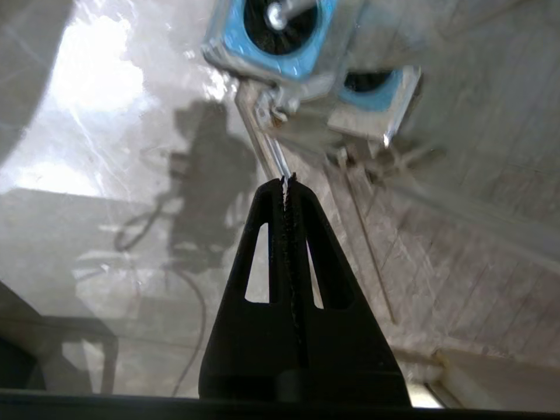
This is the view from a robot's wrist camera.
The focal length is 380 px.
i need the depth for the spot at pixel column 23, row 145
roughly 46.9cm
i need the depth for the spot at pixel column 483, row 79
roughly 66.4cm
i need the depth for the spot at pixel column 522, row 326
roughly 93.2cm
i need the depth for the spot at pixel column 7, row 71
roughly 43.6cm
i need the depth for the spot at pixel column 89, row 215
roughly 52.8cm
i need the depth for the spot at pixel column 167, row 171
roughly 55.0cm
